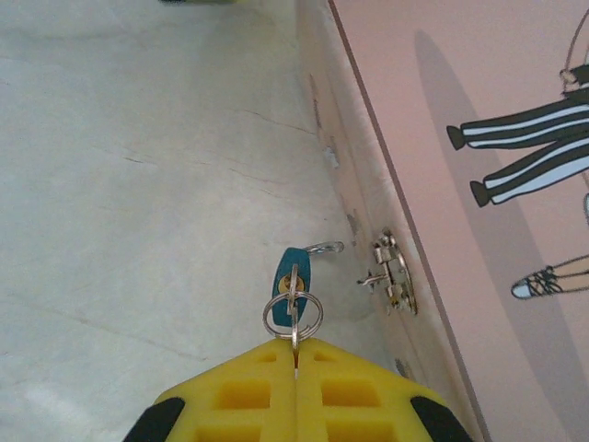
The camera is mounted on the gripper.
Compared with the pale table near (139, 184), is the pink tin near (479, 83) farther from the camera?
nope
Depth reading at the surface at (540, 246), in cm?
Looks like 8.1 cm.
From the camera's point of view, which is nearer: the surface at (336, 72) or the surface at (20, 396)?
The surface at (336, 72) is nearer the lens.
